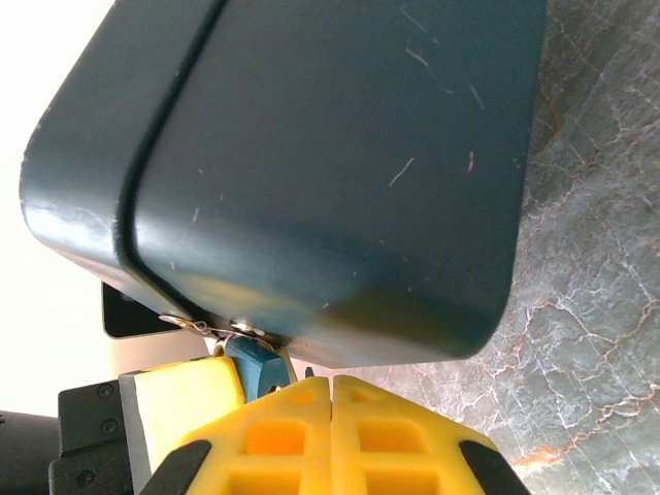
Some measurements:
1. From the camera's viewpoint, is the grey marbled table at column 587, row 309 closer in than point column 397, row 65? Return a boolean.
False
